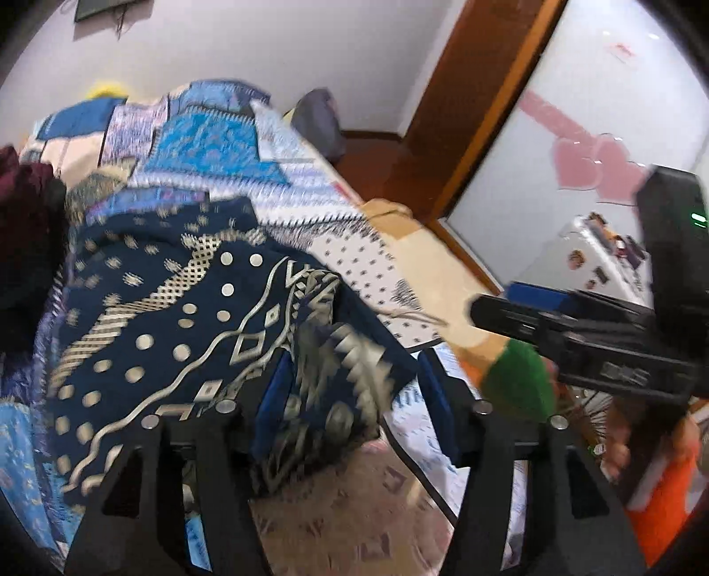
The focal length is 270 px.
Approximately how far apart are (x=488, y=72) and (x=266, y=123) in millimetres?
1597

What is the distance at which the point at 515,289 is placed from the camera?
0.18m

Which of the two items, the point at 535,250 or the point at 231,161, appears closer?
the point at 231,161

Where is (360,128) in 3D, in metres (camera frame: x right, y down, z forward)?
(0.031, -1.166, 1.782)

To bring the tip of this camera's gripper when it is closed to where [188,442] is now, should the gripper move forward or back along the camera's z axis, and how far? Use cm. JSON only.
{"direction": "back", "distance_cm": 7.4}

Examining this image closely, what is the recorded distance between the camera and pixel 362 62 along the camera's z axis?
1301mm

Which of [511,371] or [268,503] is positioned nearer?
[268,503]

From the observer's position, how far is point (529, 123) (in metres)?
0.76

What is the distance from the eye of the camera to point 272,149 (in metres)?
0.50

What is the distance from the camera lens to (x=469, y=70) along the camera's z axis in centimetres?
128.9

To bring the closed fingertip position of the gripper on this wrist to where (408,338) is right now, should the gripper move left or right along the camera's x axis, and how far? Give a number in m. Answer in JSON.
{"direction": "right", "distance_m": 0.052}

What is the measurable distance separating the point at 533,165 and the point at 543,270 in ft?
1.56

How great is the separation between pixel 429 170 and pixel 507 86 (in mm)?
1178

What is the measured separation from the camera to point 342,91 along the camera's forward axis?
143.3cm

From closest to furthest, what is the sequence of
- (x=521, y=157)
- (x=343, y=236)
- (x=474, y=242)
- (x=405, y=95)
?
(x=343, y=236)
(x=521, y=157)
(x=474, y=242)
(x=405, y=95)

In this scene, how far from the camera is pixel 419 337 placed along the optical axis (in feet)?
0.88

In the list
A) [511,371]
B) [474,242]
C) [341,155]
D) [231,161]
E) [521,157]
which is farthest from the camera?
[341,155]

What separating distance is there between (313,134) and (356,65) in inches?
23.95

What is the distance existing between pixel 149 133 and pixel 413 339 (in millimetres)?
601

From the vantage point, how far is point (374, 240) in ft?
1.17

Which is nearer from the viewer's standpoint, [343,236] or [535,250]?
[343,236]

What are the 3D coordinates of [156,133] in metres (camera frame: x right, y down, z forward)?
(-0.386, -0.295, 0.359)

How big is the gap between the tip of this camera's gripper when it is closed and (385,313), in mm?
156

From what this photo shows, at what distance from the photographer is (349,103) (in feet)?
5.08

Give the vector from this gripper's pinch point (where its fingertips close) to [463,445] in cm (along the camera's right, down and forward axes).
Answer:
(3.0, 0.9, -6.8)

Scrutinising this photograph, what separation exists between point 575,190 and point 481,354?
89.6 cm

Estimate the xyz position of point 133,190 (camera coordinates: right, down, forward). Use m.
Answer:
(-0.283, -0.121, 0.244)
